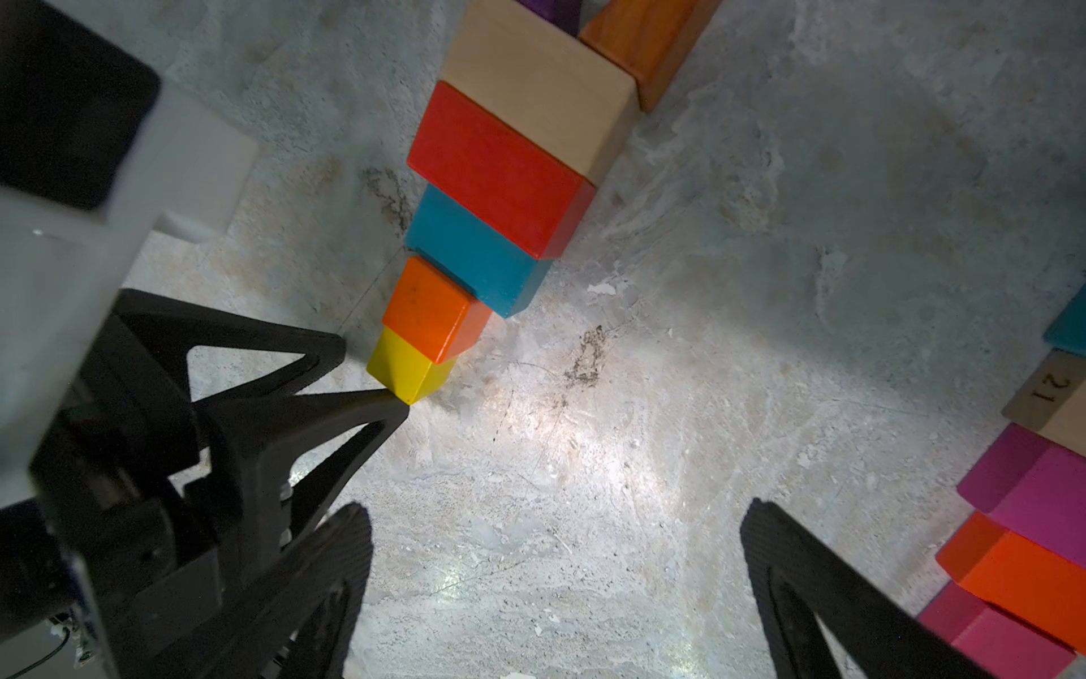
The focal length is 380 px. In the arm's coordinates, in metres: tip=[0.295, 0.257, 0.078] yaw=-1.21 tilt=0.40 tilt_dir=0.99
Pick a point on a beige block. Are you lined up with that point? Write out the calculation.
Beige block: at (545, 88)
Going straight down, the gripper lands at: (594, 437)
Offset right in the picture ≈ -0.013 m
Offset up in the picture ≈ 0.118 m
Picture right, in the arm's axes = (cos(yaw), sin(yaw)) = (cos(-1.21), sin(-1.21)) = (0.353, -0.936)
Picture up, in the arm's axes = (-sin(yaw), cos(yaw)) = (0.936, 0.353)
Move = offset right * picture right + offset up * picture up = -0.013 * (0.353, -0.936) + 0.118 * (0.936, 0.353) = (0.106, 0.054) m
New position = tip + move = (0.295, 0.257) + (0.106, 0.054) = (0.401, 0.311) m
Distance to move = sqrt(0.106^2 + 0.054^2) = 0.119 m
Lined up (within 0.02 m)? 0.119 >= 0.02, so no
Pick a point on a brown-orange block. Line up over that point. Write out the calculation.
Brown-orange block: at (646, 41)
Going straight down, the gripper lands at: (594, 437)
Offset right in the picture ≈ 0.017 m
Offset up in the picture ≈ 0.129 m
Picture right, in the arm's axes = (cos(yaw), sin(yaw)) = (cos(-1.21), sin(-1.21)) = (0.353, -0.936)
Picture up, in the arm's axes = (-sin(yaw), cos(yaw)) = (0.936, 0.353)
Move = offset right * picture right + offset up * picture up = 0.017 * (0.353, -0.936) + 0.129 * (0.936, 0.353) = (0.127, 0.030) m
New position = tip + move = (0.295, 0.257) + (0.127, 0.030) = (0.422, 0.287) m
Distance to move = sqrt(0.127^2 + 0.030^2) = 0.130 m
Lined up before the move (within 0.02 m)? 0.130 >= 0.02, so no
